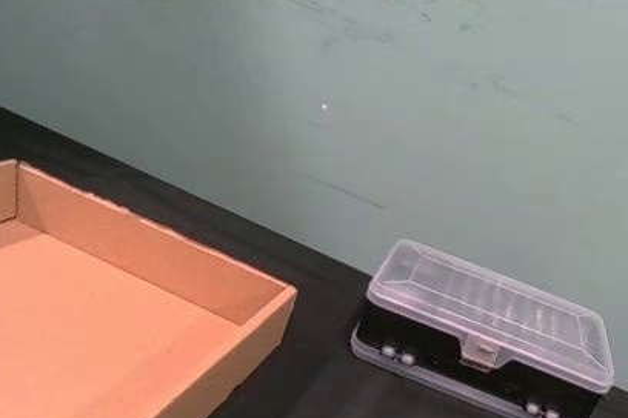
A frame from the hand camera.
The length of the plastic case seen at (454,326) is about 5.9 inches.
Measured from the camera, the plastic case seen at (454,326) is 13.9 inches away.
